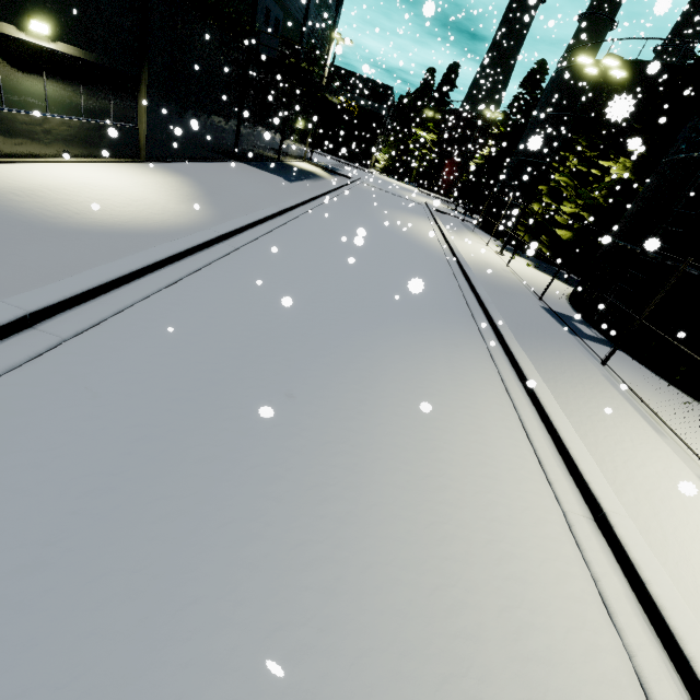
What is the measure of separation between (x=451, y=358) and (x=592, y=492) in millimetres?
3362

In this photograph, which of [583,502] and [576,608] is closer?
[576,608]

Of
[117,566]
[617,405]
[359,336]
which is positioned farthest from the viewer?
[617,405]

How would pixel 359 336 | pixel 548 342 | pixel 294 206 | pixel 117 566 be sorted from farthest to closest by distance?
1. pixel 294 206
2. pixel 548 342
3. pixel 359 336
4. pixel 117 566

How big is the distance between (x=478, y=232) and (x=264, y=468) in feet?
99.4

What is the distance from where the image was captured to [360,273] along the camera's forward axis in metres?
10.1

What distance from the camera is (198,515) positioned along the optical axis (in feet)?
9.89

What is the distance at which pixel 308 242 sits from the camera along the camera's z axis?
36.8 feet

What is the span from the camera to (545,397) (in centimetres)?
643

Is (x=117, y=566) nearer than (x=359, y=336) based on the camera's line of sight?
Yes

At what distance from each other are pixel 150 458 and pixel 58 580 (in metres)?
1.09

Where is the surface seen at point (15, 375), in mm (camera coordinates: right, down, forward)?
(-3442, 265, 3605)

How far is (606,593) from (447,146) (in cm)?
6522

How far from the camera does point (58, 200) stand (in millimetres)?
7727

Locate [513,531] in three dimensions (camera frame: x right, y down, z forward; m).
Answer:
(1.85, 2.04, 3.95)

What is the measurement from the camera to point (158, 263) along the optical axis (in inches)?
246

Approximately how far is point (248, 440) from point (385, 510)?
1649 millimetres

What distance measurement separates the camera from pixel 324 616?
8.81ft

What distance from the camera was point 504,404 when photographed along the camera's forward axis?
20.9 ft

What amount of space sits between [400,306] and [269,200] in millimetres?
9918

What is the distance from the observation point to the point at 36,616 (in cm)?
220

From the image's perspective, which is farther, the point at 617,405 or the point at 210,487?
the point at 617,405

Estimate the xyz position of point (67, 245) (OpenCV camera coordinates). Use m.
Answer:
(-5.35, -1.98, 6.62)
